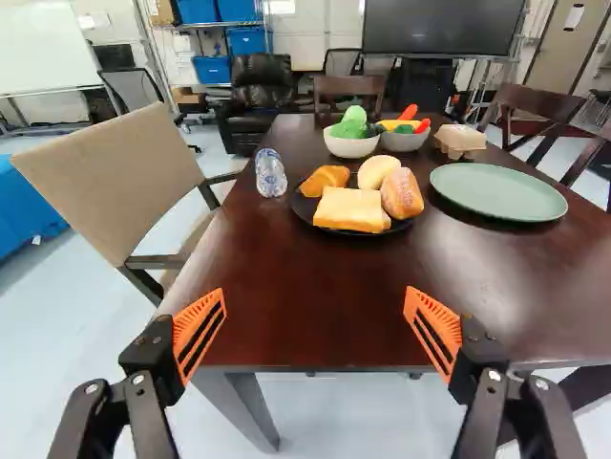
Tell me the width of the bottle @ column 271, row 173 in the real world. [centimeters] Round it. 6 centimeters.
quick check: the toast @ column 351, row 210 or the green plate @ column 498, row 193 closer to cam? The toast.
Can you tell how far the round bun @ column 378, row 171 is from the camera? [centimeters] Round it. 47 centimeters.
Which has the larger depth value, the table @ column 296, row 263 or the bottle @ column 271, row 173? The bottle.
